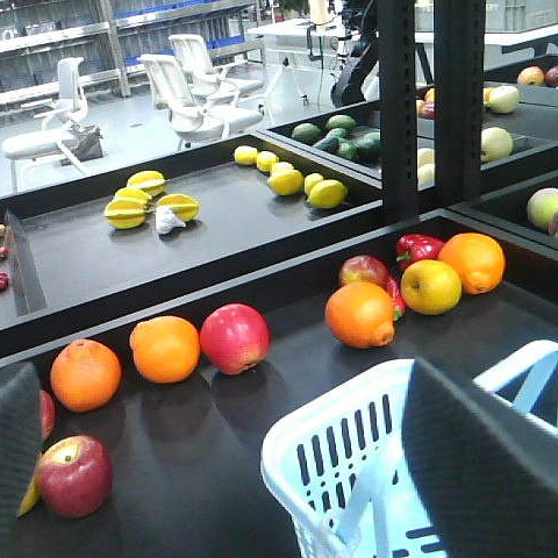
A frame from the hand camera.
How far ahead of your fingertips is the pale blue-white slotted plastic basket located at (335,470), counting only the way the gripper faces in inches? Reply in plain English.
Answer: That'd be 12.2 inches.
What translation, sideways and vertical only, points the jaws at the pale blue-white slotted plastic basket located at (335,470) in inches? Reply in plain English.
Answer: Move 4.1 inches right and 11.9 inches down to align with the pale blue-white slotted plastic basket located at (335,470).
